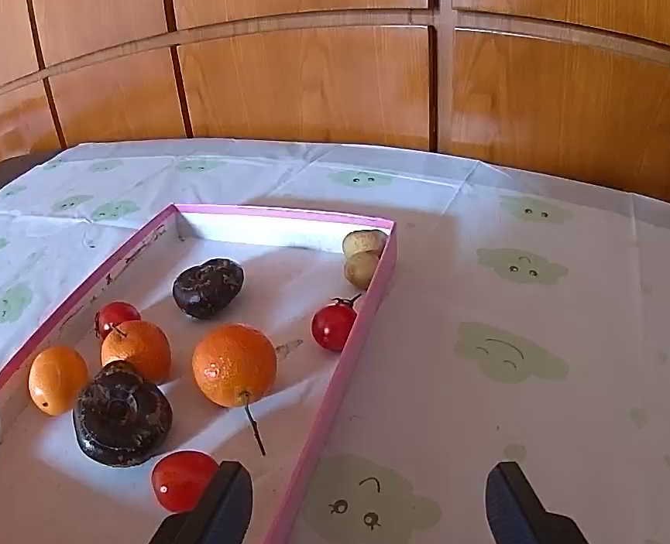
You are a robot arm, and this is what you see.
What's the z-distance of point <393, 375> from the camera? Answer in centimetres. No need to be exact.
Close to 25 centimetres.
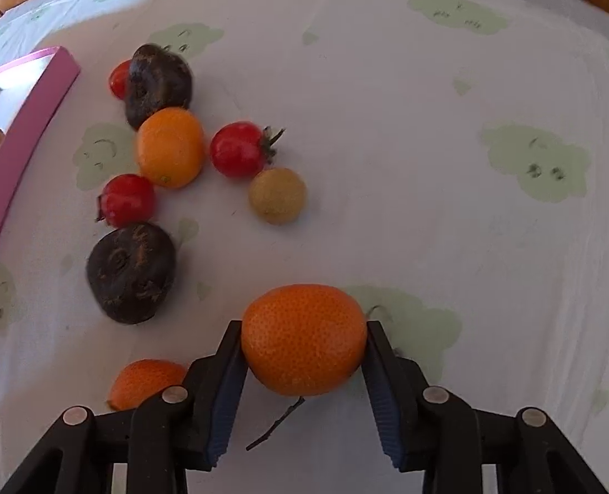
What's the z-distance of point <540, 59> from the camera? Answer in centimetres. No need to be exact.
Close to 15 centimetres.
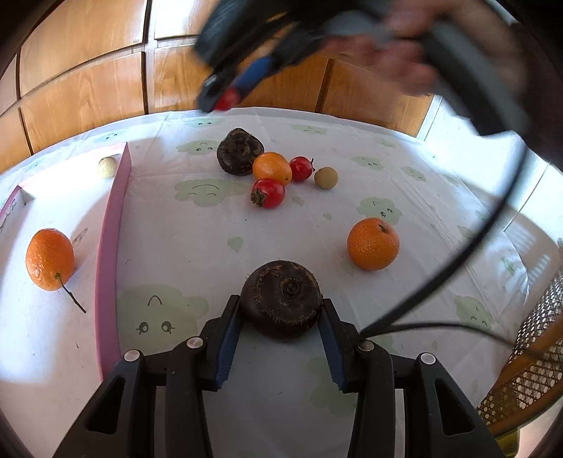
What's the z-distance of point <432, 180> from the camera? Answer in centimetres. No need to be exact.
Close to 33 centimetres.
